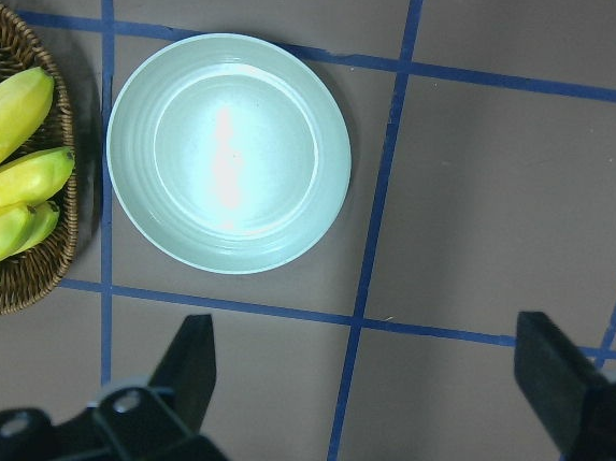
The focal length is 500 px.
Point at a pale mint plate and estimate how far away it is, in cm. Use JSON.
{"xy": [227, 152], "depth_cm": 42.0}
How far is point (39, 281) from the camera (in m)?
0.433
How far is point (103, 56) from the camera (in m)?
0.406
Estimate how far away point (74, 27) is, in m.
0.400
